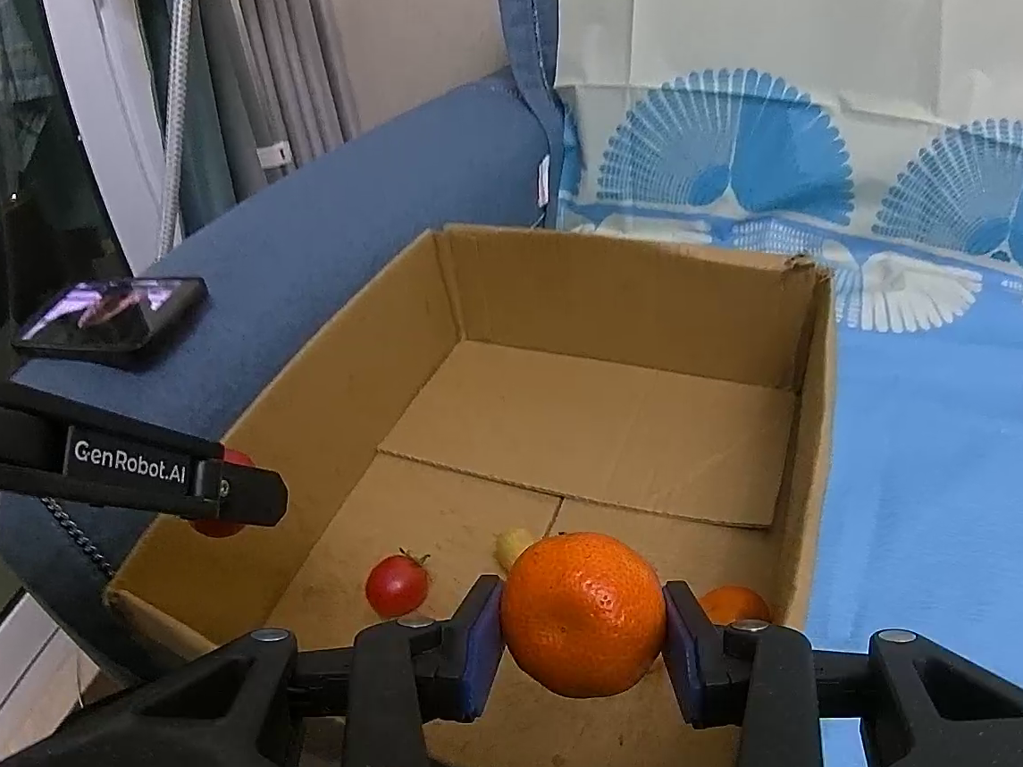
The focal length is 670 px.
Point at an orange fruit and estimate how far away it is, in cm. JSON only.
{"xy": [582, 602], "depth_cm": 12.3}
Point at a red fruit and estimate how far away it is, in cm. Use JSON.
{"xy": [399, 582], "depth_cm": 33.9}
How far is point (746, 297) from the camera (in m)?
0.421
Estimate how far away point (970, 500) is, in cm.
40.3
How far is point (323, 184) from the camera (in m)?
0.505
